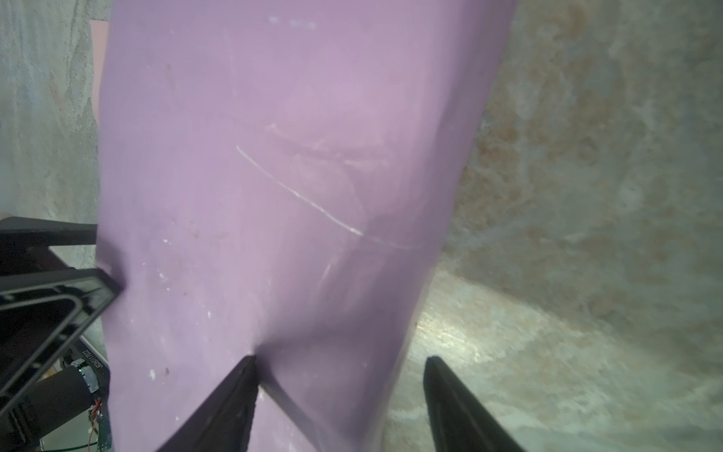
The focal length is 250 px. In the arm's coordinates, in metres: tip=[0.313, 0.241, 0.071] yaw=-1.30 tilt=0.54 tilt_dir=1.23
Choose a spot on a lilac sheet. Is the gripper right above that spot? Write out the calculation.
Lilac sheet: pixel (290, 119)
Spot straight below the gripper: (385, 302)
Gap right in the image: about -0.004 m
Gap up in the image: about 0.080 m
Image right, in the arm's axes = (cos(yaw), sin(yaw)) = (cos(-1.30), sin(-1.30)) = (0.267, -0.964)
Image up, in the arm's axes = (-sin(yaw), cos(yaw)) = (0.964, 0.267)
Move = gap right * image right + gap up * image up = -0.004 * (0.267, -0.964) + 0.080 * (0.964, 0.267) = (0.076, 0.025) m
Target = tip + move = (0.313, 0.241) + (0.076, 0.025) = (0.389, 0.266) m
Length of the move = sqrt(0.076^2 + 0.025^2) = 0.080 m
Lined up (within 0.02 m)? 0.080 >= 0.02, so no
